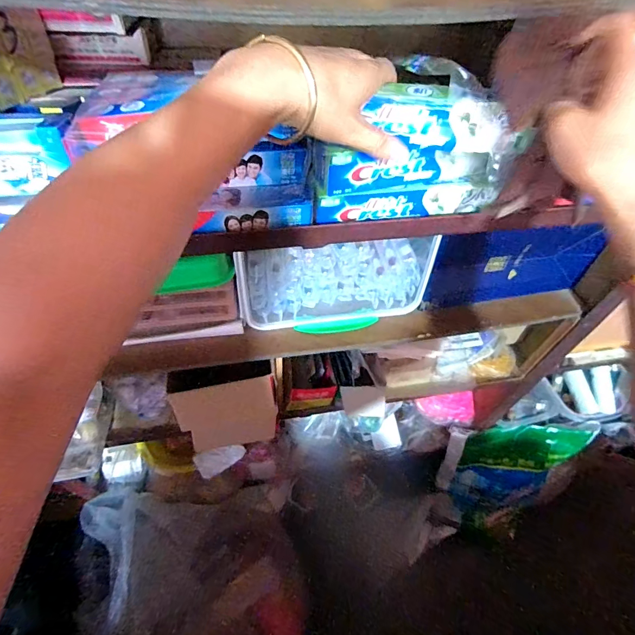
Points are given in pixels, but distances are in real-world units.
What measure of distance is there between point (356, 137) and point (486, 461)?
3.471 ft

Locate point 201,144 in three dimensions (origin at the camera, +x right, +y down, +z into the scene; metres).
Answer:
(-0.062, -0.091, 0.192)

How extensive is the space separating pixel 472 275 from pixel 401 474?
849 millimetres

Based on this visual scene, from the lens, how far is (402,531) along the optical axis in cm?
114.7

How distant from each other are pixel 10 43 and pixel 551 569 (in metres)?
1.64

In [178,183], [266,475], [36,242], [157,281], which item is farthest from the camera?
[266,475]

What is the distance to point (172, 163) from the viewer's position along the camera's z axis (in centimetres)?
18.7

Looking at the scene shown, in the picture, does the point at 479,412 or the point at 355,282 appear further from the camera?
the point at 479,412

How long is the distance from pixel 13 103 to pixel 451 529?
140.2 centimetres

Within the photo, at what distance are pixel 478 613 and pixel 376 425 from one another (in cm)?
65.4

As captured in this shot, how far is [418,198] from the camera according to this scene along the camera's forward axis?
1.180 feet

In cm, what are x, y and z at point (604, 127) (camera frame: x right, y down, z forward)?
(17.9, -11.8, 22.6)

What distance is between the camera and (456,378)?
2.433ft

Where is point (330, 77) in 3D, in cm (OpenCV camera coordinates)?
(0.9, -15.4, 23.3)

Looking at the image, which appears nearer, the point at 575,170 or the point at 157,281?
the point at 157,281

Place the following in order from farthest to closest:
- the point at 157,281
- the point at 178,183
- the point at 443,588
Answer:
1. the point at 443,588
2. the point at 157,281
3. the point at 178,183

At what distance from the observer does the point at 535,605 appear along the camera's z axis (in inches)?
39.89

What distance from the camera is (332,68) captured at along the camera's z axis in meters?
0.23

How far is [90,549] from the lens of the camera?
2.645 feet

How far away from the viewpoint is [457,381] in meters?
0.75

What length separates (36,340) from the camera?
16.5 centimetres

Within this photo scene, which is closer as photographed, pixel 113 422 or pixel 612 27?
pixel 612 27

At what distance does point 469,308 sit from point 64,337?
0.54 metres
